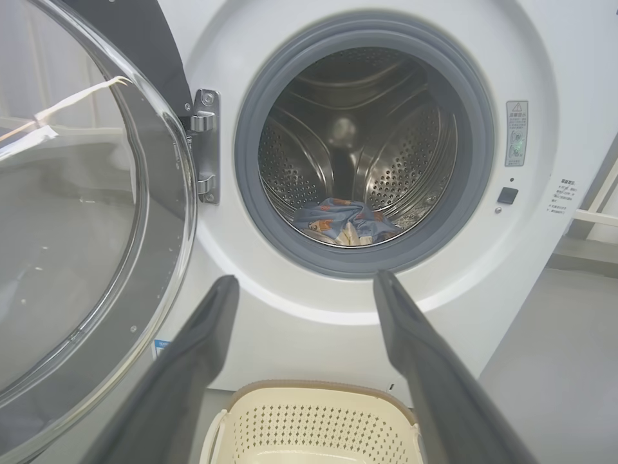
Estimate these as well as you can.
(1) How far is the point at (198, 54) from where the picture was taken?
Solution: 328 mm
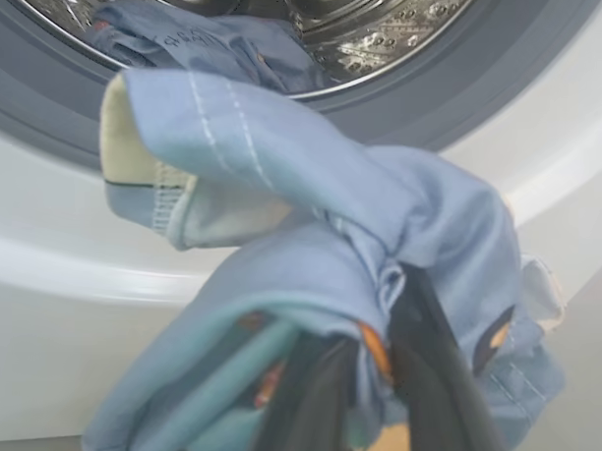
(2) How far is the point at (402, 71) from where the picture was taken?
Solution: 284 mm
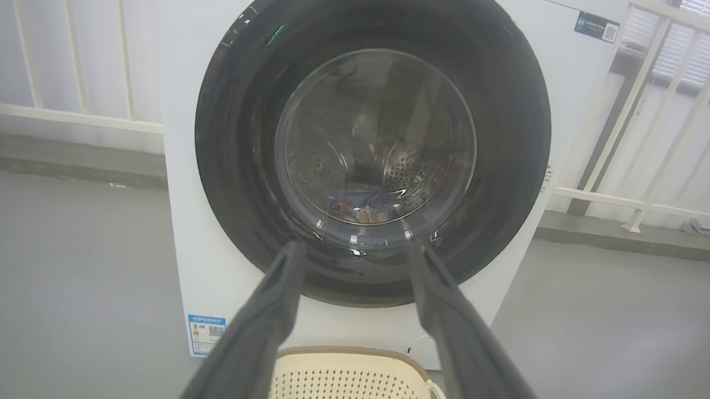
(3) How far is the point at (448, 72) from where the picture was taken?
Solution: 379 mm
